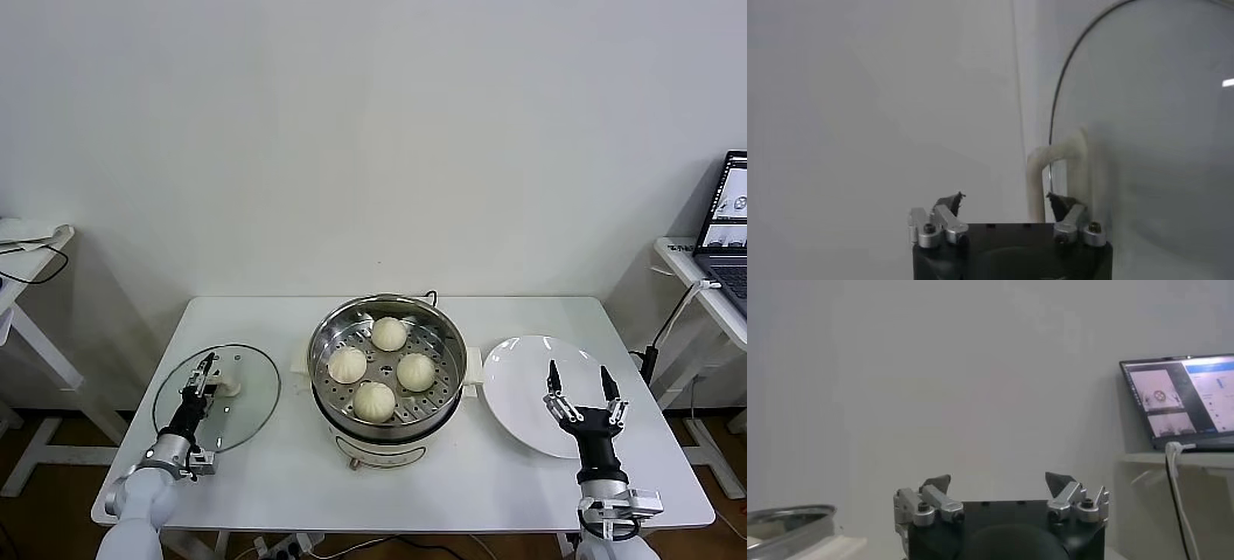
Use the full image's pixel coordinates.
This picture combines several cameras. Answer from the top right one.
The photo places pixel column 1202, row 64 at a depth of 12.2 centimetres.
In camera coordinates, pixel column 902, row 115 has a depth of 50.2 centimetres.
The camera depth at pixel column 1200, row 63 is 12.2 centimetres.
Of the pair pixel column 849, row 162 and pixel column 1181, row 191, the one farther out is pixel column 849, row 162.
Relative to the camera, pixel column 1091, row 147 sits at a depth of 23.2 centimetres.
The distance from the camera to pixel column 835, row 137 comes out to 48.1 centimetres.
